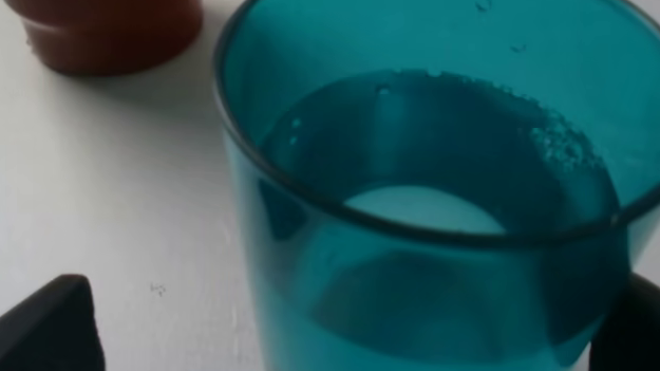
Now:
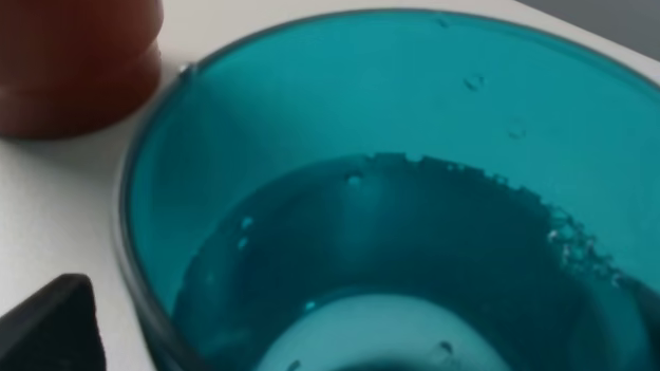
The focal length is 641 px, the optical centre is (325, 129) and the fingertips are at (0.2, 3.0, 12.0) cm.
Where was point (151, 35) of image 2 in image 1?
out of view
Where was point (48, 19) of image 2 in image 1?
out of view
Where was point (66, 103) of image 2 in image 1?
[121, 42]
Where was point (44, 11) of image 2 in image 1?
out of view
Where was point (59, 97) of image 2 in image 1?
[115, 37]
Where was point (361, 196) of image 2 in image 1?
[390, 106]
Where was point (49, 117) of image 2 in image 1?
[107, 56]
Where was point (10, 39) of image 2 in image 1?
out of view
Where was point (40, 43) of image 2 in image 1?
out of view
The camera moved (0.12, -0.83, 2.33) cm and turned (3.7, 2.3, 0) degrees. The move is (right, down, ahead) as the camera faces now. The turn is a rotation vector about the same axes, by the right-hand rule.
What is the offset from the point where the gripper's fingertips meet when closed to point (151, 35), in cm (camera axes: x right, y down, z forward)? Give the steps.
In image 1: out of view, so can't triangulate
Estimated depth ≈ 23.5 cm
Right of the camera = (x - centre x) * depth / focal length = (151 - 325) * 23.5 / 641 = -6.4 cm
Down from the camera = (y - centre y) * depth / focal length = (35 - 129) * 23.5 / 641 = -3.4 cm
From the fingertips = (right, down, depth) - fingertips = (-6.4, -3.4, 23.5) - (0.2, 3.0, 12.0) = (-6.6, -6.4, 11.5) cm
Between the fingers? no
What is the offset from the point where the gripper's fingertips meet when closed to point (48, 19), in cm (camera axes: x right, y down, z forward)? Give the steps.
In image 1: out of view, so can't triangulate
Estimated depth ≈ 19.8 cm
Right of the camera = (x - centre x) * depth / focal length = (48 - 325) * 19.8 / 641 = -8.6 cm
Down from the camera = (y - centre y) * depth / focal length = (19 - 129) * 19.8 / 641 = -3.4 cm
From the fingertips = (right, down, depth) - fingertips = (-8.6, -3.4, 19.8) - (0.2, 3.0, 12.0) = (-8.8, -6.4, 7.8) cm
Between the fingers? no
